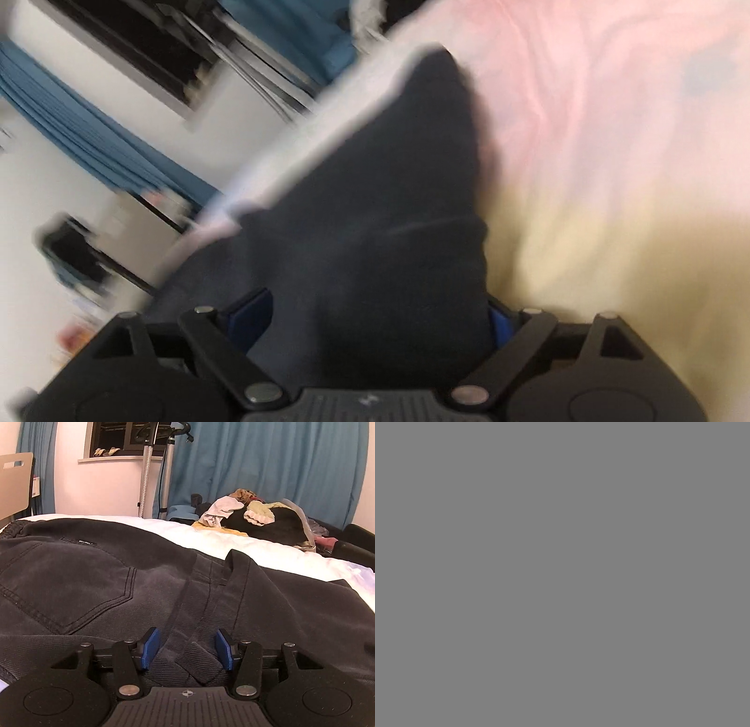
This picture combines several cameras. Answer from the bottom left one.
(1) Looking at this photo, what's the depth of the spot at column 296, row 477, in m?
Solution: ~1.228 meters.
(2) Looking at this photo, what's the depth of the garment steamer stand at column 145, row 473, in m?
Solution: ~0.996 meters.
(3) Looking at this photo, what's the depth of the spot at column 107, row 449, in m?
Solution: ~1.285 meters.
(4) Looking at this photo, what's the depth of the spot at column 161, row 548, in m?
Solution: ~0.253 meters.
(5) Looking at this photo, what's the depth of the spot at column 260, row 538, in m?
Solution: ~0.957 meters.
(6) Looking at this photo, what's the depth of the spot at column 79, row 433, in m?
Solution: ~1.097 meters.
